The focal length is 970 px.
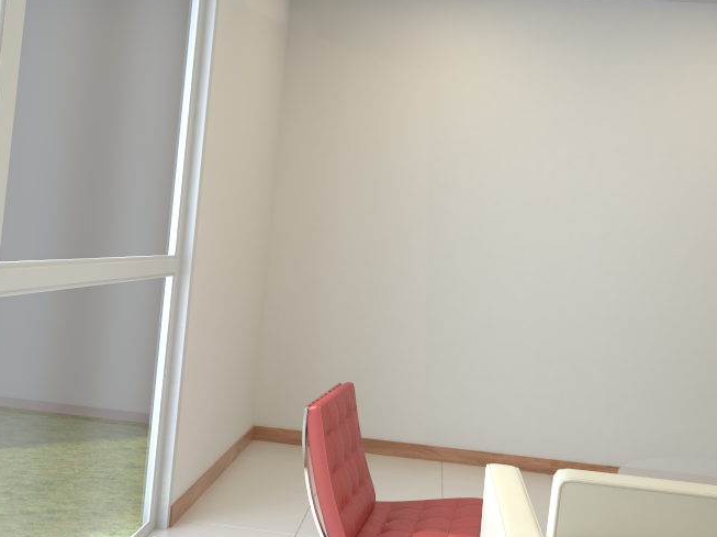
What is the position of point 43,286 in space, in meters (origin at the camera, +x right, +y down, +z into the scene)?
(-0.97, 0.05, 2.98)

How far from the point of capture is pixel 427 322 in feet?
21.7

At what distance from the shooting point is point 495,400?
6585 millimetres

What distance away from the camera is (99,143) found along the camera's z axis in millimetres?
3365

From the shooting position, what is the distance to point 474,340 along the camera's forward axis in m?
6.59

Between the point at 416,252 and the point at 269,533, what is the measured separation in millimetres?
2455

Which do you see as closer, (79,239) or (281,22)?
(79,239)

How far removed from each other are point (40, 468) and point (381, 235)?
12.3 ft

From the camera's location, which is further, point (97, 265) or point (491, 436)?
point (491, 436)

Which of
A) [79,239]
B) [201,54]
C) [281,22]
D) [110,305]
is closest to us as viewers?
[79,239]

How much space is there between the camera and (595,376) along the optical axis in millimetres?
6532

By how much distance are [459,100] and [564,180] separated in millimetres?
883

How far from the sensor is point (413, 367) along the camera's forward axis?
6.63m

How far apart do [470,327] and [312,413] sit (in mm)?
3154

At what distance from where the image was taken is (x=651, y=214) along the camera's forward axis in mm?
6472

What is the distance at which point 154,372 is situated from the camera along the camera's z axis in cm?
437

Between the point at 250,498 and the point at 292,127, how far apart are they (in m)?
2.58

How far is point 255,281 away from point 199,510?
67.8 inches

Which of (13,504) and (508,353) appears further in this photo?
(508,353)

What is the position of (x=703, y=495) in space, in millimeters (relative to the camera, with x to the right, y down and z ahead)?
(790, 518, 2319)

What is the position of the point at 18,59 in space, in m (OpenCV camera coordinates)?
(-0.94, -0.58, 2.63)

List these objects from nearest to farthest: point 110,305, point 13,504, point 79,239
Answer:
point 13,504
point 79,239
point 110,305

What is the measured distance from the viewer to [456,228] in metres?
6.58
